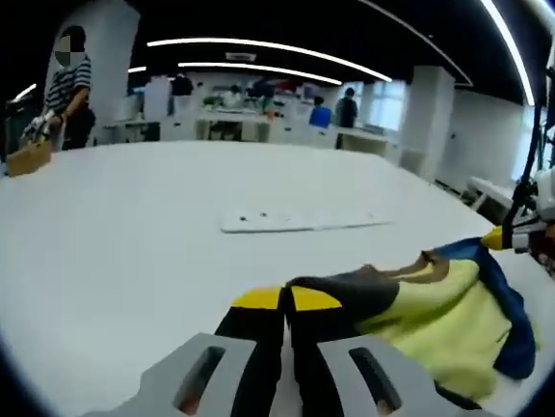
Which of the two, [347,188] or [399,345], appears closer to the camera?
[399,345]

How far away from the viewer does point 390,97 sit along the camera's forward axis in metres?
3.801

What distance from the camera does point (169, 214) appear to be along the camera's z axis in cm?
28.6

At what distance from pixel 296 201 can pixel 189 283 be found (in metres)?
0.246

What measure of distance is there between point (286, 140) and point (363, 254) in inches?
79.30

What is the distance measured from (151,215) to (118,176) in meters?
0.264

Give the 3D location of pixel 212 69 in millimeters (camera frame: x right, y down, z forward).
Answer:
(-1729, -3551, 4218)

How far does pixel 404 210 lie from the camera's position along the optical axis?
38.6cm

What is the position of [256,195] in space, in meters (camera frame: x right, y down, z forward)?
(-0.038, -0.024, 0.378)

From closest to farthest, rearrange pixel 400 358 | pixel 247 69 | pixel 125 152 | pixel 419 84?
1. pixel 400 358
2. pixel 125 152
3. pixel 419 84
4. pixel 247 69

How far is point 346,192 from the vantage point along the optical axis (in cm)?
44.2

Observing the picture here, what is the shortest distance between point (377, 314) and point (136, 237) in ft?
0.944

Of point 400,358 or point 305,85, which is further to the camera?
point 305,85

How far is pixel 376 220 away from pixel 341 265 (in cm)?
15.4

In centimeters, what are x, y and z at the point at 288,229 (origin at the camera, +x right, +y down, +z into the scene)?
(1.6, 2.9, 28.8)

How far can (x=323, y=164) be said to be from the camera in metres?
0.648

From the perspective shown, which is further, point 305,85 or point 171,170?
point 305,85

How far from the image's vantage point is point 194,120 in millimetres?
1833

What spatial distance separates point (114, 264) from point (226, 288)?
143 millimetres

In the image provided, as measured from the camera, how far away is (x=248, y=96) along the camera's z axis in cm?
477.0

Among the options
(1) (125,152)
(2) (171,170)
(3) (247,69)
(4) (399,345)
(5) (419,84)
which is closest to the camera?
(4) (399,345)

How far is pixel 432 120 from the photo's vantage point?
2.697 metres

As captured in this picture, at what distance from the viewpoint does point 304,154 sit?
742 mm
